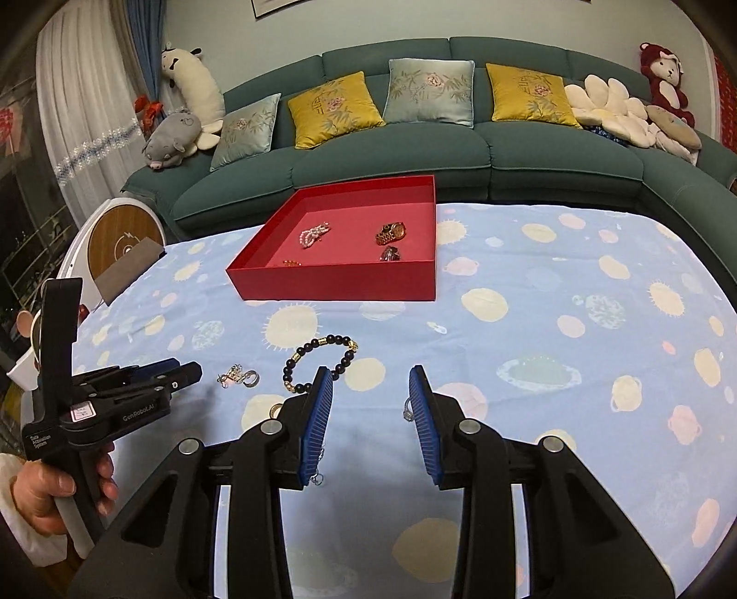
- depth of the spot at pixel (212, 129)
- 130.0 centimetres
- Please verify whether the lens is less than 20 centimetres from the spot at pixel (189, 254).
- no
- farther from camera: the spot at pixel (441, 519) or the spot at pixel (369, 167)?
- the spot at pixel (369, 167)
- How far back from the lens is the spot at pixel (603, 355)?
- 18.4 centimetres
